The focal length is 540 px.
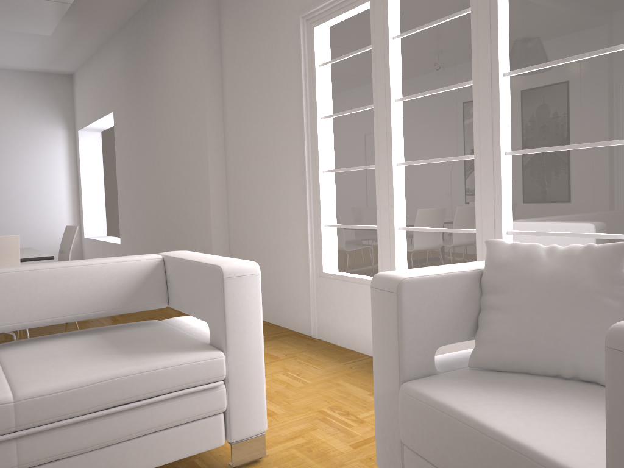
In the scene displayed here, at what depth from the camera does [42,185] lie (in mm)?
9650

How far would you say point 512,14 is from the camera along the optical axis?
2.73 m

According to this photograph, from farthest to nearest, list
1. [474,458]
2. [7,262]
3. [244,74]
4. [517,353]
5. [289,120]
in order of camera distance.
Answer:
[244,74] → [289,120] → [7,262] → [517,353] → [474,458]

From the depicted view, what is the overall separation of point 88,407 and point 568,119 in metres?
2.36

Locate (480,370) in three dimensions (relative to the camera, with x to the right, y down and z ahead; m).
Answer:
(0.58, 0.50, 1.84)

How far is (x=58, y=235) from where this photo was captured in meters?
9.82

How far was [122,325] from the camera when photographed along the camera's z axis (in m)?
2.64

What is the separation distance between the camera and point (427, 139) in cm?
325

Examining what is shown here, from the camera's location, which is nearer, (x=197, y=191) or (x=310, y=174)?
(x=310, y=174)

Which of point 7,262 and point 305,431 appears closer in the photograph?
point 305,431

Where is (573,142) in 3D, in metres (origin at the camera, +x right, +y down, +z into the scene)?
(1.22, -0.37, 2.51)

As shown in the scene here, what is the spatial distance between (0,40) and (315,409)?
751cm

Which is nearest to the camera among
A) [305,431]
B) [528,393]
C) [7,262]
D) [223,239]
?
[528,393]

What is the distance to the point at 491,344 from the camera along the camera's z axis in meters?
1.82

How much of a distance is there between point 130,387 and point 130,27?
616cm

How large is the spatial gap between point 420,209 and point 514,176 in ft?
2.24

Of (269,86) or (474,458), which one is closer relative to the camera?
(474,458)

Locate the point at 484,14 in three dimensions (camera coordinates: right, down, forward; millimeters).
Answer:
(896, -1085, 2813)

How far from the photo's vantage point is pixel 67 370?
6.37 ft

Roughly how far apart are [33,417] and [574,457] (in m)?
1.60

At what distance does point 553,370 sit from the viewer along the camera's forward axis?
5.66 feet

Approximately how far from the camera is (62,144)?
9.83 m

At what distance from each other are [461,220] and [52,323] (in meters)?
2.16
